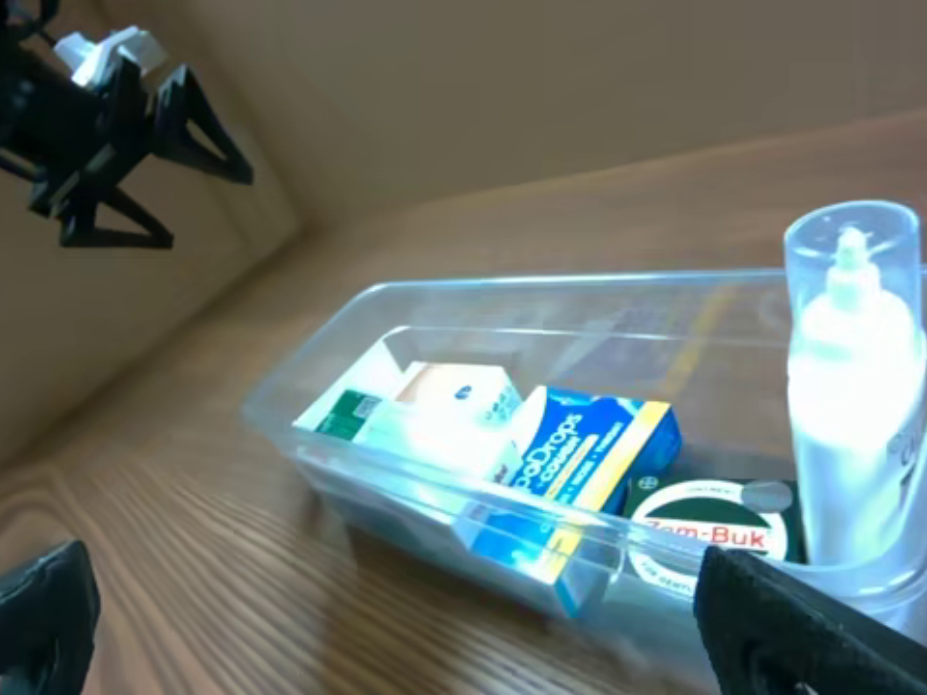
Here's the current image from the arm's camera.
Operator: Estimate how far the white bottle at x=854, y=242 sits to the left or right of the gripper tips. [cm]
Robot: The sideways correction needed to align the end effector with the white bottle at x=854, y=242 is 11.4 cm right.
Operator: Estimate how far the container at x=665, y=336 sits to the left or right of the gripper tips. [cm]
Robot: The sideways correction needed to align the end effector with the container at x=665, y=336 is 11.5 cm right.
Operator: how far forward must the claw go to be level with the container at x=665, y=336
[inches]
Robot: Along the tool axis, the container at x=665, y=336 sits beyond the tool tip by 7.6 in.
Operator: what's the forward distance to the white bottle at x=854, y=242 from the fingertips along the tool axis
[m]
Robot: Depth-wise, along the approach, the white bottle at x=854, y=242 lies in front of the fingers by 0.086 m.
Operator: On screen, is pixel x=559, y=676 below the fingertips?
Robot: Yes.
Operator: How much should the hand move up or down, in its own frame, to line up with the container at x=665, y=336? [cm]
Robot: For the arm to point straight at the container at x=665, y=336, its up/down shift in the end effector's frame is 4.5 cm down.
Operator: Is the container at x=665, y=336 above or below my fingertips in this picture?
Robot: The container at x=665, y=336 appears above the fingertips in the picture.
